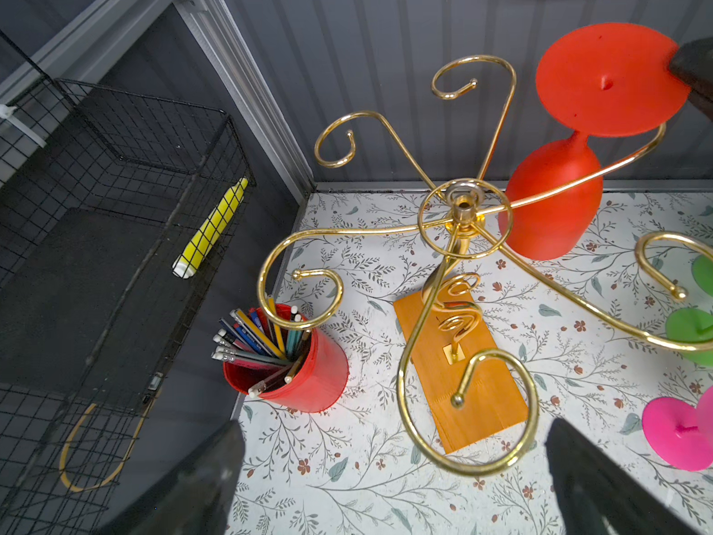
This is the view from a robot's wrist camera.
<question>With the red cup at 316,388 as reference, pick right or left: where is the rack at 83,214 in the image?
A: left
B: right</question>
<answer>A</answer>
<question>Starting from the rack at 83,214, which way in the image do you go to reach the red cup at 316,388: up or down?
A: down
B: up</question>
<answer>A</answer>
